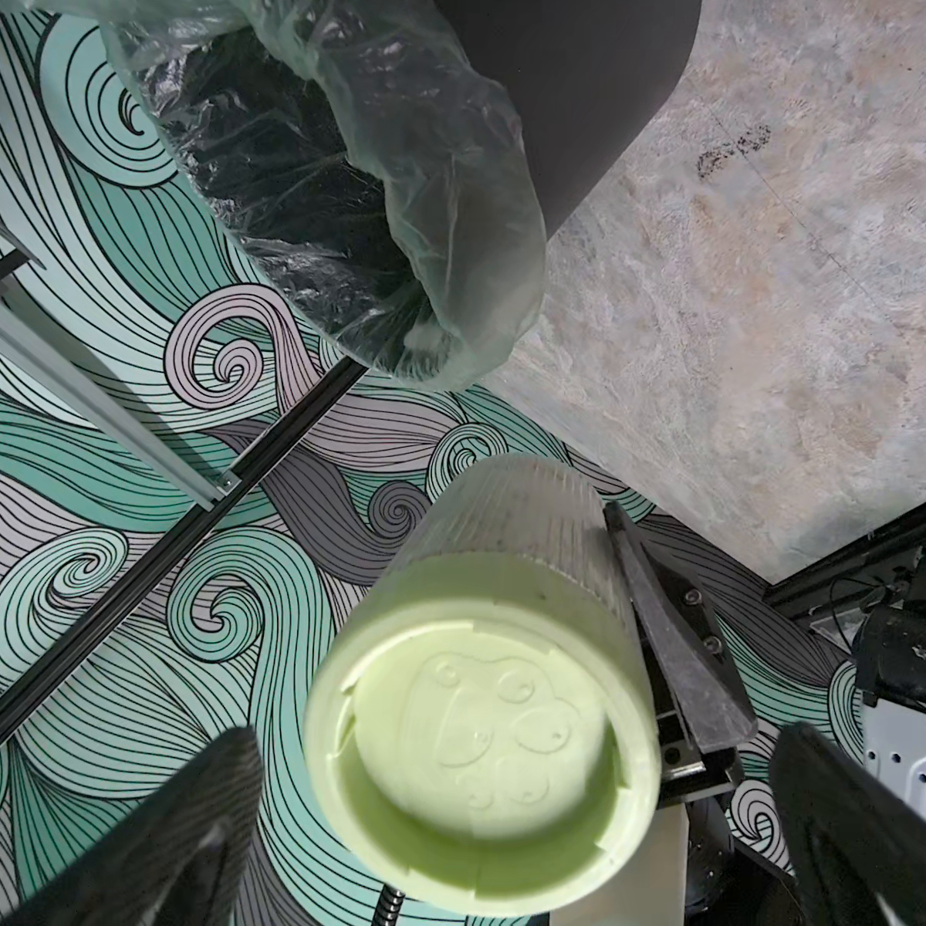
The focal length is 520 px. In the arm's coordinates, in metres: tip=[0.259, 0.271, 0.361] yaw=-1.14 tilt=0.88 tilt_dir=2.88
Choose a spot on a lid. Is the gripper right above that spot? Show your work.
Lid: at (482, 752)
Spot straight below the gripper: (576, 649)
Error right in the picture ≈ -0.004 m
Error up in the picture ≈ -0.029 m
Picture right, in the arm's axes = (cos(yaw), sin(yaw)) = (cos(-1.14), sin(-1.14)) = (0.418, -0.909)
Picture up, in the arm's axes = (-sin(yaw), cos(yaw)) = (0.909, 0.418)
Move = error right * picture right + error up * picture up = -0.004 * (0.418, -0.909) + (-0.029) * (0.909, 0.418) = (-0.028, -0.008) m
Target = tip + move = (0.259, 0.271) + (-0.028, -0.008) = (0.231, 0.263) m
Distance to move = sqrt((-0.028)^2 + (-0.008)^2) = 0.029 m
Lined up (within 0.02 m)? 0.029 >= 0.02, so no
